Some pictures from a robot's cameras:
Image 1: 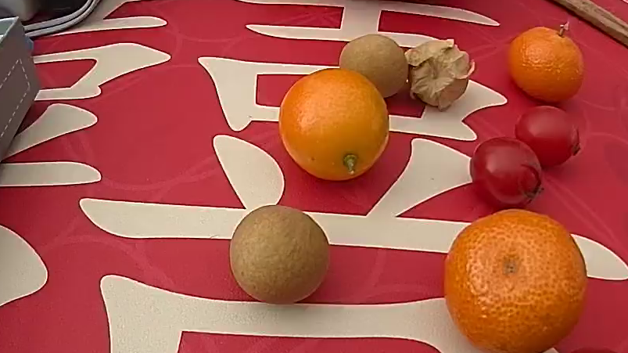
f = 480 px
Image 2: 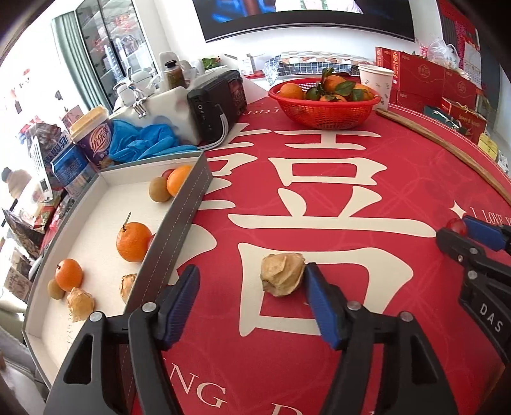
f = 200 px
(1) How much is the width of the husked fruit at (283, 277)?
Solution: 0.025 m
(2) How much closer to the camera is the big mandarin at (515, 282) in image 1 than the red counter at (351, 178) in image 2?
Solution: 0.072 m
